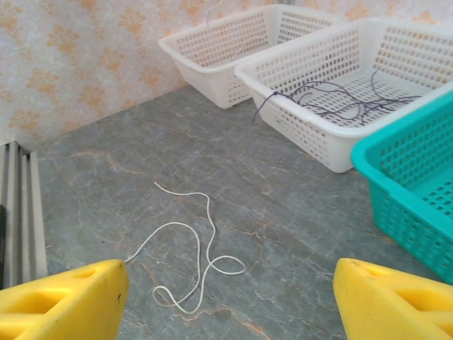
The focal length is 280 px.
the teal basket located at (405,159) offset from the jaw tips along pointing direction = 22.0 cm
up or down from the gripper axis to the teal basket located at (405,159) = down
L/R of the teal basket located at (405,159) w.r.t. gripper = right
